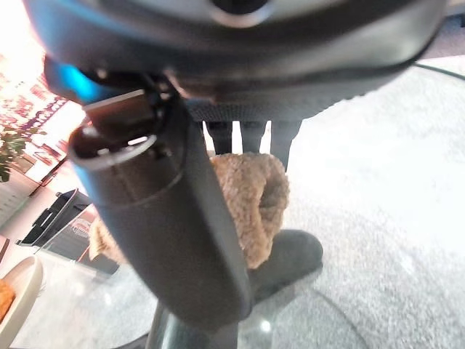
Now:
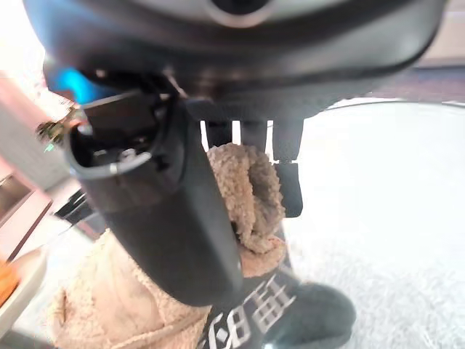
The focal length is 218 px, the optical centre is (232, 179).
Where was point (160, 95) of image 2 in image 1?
on the gripper
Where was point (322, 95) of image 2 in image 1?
on the gripper
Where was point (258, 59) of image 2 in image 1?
on the gripper
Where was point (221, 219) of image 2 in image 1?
moved
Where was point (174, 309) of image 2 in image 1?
hidden
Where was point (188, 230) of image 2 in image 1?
on the gripper
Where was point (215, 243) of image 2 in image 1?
moved
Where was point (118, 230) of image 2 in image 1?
on the gripper
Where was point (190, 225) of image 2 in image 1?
on the gripper
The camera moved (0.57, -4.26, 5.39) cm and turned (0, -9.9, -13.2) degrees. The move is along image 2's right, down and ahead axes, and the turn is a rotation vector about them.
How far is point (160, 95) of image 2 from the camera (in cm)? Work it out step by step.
Same point in image 1: it moves with the camera, so can't triangulate
Depth ≈ 6.1 cm
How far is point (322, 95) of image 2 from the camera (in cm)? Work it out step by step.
Same point in image 1: it moves with the camera, so can't triangulate
Depth ≈ 6.1 cm
